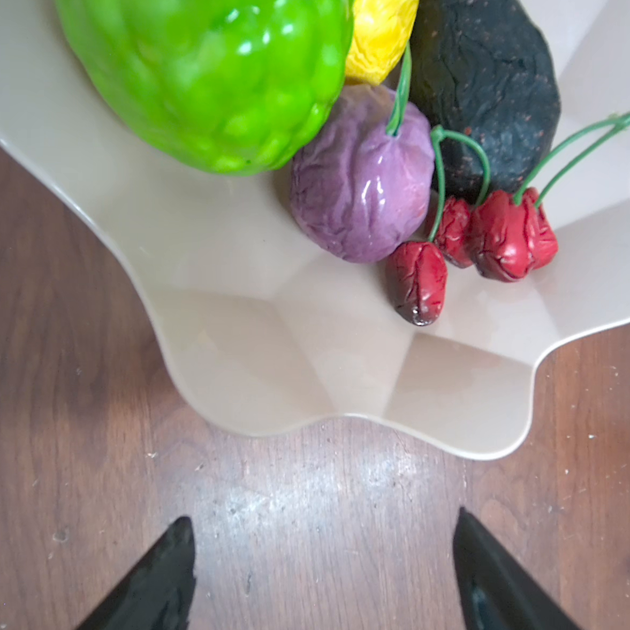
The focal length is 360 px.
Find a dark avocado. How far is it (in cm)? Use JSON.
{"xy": [488, 92], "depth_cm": 13.2}
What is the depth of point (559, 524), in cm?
23.0
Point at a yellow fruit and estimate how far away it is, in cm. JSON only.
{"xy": [377, 36], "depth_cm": 12.9}
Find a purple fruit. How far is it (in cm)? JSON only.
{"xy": [361, 181], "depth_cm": 12.1}
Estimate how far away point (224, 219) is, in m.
0.142
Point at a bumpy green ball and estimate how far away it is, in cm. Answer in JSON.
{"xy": [204, 75], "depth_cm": 8.1}
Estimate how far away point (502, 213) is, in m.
0.133
